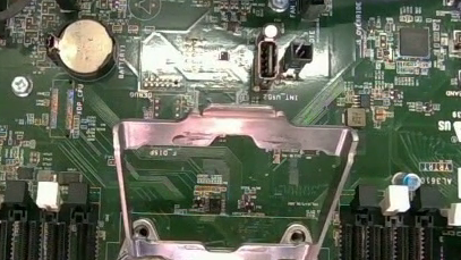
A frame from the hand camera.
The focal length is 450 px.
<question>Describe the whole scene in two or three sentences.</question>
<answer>A green circuit board fills the view, covered with small chips, connectors and printed labels. A shiny metal bracket sits in the middle, with a round coin battery at the upper left. Black slots with white or black latches are visible at the lower left and lower right.</answer>
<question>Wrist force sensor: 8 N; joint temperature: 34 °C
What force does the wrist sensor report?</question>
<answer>The wrist sensor reports a force of 8 N.</answer>
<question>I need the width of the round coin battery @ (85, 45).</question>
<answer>Roughly 2.3cm.</answer>
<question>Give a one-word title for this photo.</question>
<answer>Electronics</answer>
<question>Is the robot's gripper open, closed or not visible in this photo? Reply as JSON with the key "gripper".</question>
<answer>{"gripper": "not visible"}</answer>
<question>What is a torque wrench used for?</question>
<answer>A torque wrench is used to tighten a bolt or nut to a specific torque.</answer>
